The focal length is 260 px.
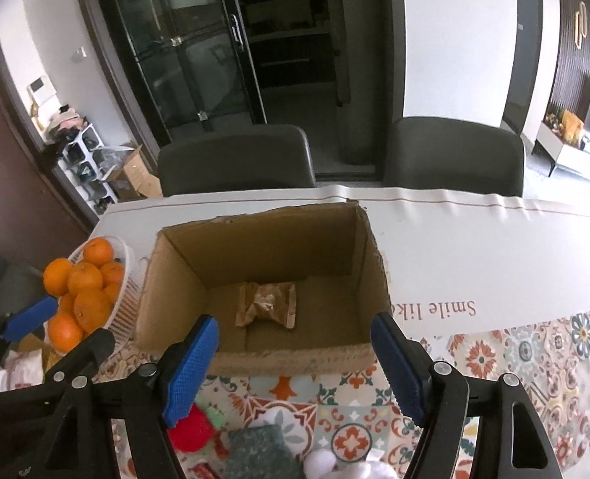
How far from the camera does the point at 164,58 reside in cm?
103.4

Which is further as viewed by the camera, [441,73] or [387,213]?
[441,73]

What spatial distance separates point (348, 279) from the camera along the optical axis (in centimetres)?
36.2

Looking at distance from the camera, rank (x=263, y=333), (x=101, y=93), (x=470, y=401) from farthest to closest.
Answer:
(x=101, y=93), (x=263, y=333), (x=470, y=401)

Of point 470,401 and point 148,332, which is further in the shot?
point 148,332

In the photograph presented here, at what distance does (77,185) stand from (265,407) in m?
2.005

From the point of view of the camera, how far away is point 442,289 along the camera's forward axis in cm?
33.8

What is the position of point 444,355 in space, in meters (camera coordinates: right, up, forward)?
(0.201, -0.153, 0.279)

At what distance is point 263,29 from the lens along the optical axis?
2.189 metres

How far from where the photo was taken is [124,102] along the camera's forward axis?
112.6 cm

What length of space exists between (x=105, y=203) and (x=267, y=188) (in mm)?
1718

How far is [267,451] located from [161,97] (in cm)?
168.7

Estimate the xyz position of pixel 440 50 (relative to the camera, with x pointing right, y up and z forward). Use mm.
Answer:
(649, 855, 783)

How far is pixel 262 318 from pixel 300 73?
3.018 m

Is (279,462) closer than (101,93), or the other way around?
(279,462)

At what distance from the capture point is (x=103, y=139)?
132.6 cm

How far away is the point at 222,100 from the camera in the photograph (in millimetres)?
1260

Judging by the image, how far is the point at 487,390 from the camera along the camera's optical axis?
6.0cm

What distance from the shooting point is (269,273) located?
0.356 metres

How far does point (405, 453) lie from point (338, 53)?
1.546m

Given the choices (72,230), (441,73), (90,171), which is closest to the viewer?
(441,73)

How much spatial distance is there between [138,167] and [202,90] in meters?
0.666

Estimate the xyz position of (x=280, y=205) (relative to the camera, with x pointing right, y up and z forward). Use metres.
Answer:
(-0.028, 0.066, 0.496)
